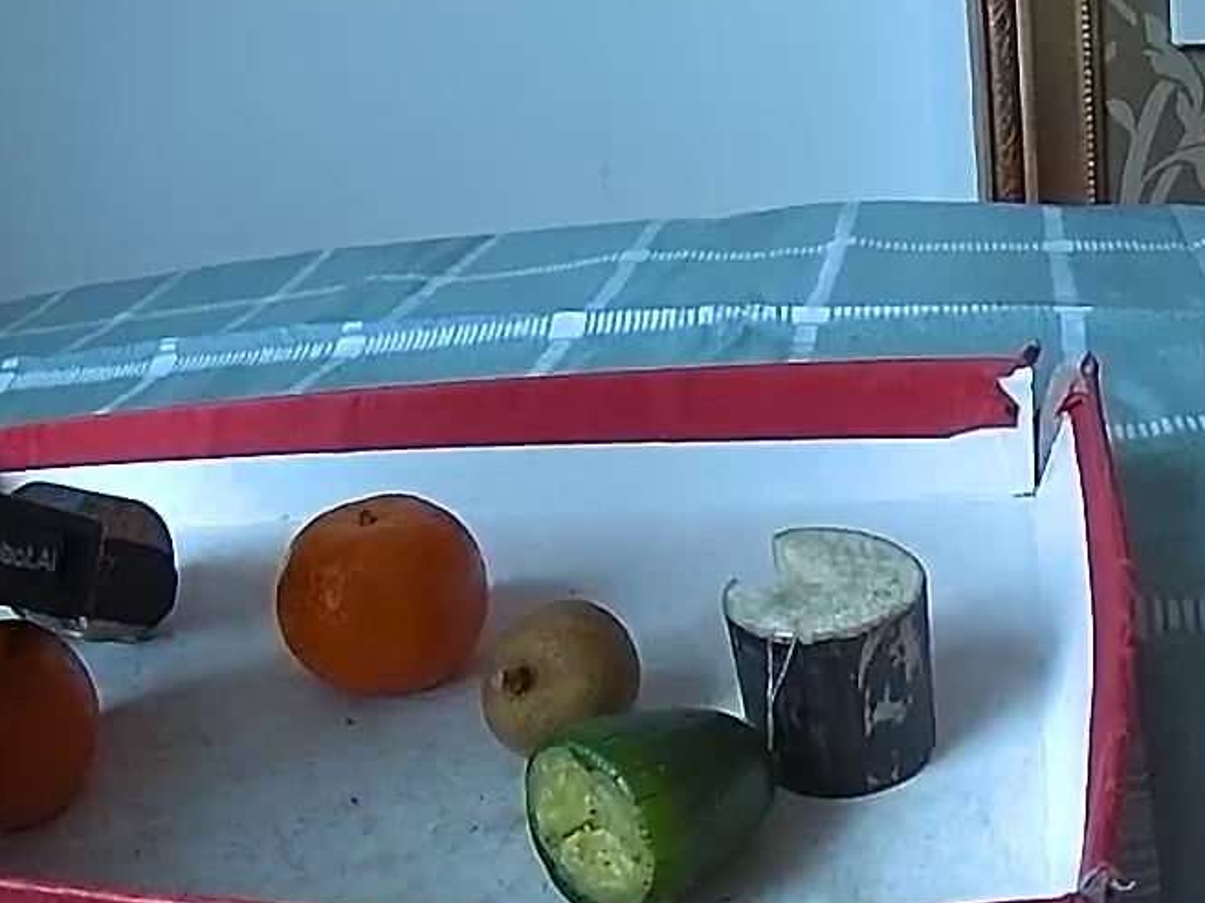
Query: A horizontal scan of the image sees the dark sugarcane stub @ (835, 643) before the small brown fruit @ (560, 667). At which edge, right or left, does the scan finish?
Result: left
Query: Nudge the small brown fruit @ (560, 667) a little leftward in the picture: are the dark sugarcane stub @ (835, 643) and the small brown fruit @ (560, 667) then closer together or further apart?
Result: further apart
